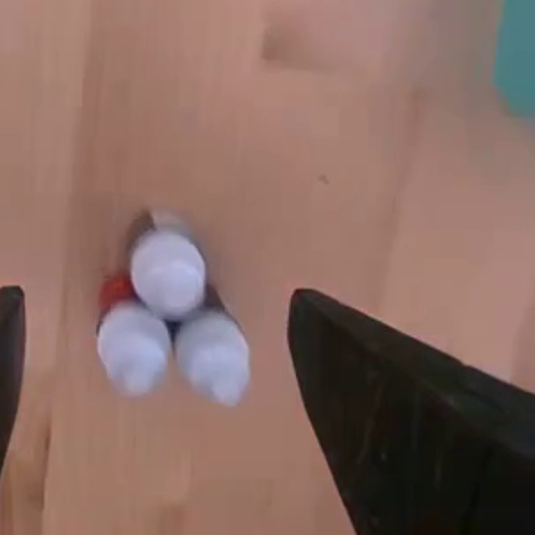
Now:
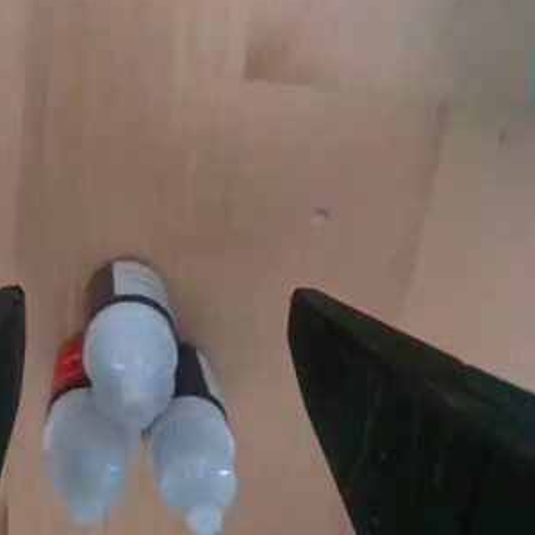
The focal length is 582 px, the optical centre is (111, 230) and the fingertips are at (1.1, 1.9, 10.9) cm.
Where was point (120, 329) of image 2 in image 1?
[160, 252]
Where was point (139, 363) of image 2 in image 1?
[175, 275]
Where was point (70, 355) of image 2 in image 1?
[114, 284]
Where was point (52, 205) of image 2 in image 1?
[103, 164]
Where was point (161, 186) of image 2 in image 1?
[192, 151]
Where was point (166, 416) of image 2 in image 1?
[194, 318]
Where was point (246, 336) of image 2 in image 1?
[258, 279]
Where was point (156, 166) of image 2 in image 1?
[189, 135]
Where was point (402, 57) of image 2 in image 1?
[385, 50]
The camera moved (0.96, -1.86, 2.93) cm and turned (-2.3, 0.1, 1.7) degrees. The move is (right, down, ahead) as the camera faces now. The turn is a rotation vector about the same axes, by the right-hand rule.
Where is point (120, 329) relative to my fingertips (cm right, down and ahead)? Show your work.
In image 1: (160, 252)
Lens distortion: small
Corrected for the turn = (160, 252) rotated by (2.3, -0.1, -1.7) degrees = (159, 227)
Disparity in y = 227 - 329 = -102 px
Pixels from centre = 227 - 230 = -3 px
Depth = (focal length * move down - pixels from centre * move ahead) / disparity = (582 * (-1.86) - (-3) * 2.93) / (-102) = (-1082.52 - (-8.79)) / (-102) = -1073.73 / (-102) = 10.5 cm
Right of the camera = (x - centre x) * depth / focal length = (120 - 111) * 10.5 / 582 = 0.2 cm
Down from the camera = (y - centre y) * depth / focal length = (329 - 230) * 10.5 / 582 = 1.8 cm
From the fingertips = (right, down, depth) - fingertips = (0.2, 1.8, 10.5) - (1.1, 1.9, 10.9) = (-0.9, -0.1, -0.4) cm
Between the fingers? yes
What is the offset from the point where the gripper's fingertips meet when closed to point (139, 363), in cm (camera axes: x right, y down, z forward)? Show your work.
In image 1: (175, 275)
Lens distortion: small
Corrected for the turn = (175, 275) rotated by (2.3, -0.1, -1.7) degrees = (175, 250)
Disparity in y = 250 - 363 = -113 px
Pixels from centre = 250 - 230 = 20 px
Depth = (focal length * move down - pixels from centre * move ahead) / disparity = (582 * (-1.86) - 20 * 2.93) / (-113) = (-1082.52 - 58.6) / (-113) = -1141.12 / (-113) = 10.1 cm
Right of the camera = (x - centre x) * depth / focal length = (139 - 111) * 10.1 / 582 = 0.5 cm
Down from the camera = (y - centre y) * depth / focal length = (363 - 230) * 10.1 / 582 = 2.3 cm
From the fingertips = (right, down, depth) - fingertips = (0.5, 2.3, 10.1) - (1.1, 1.9, 10.9) = (-0.6, 0.4, -0.8) cm
Between the fingers? yes
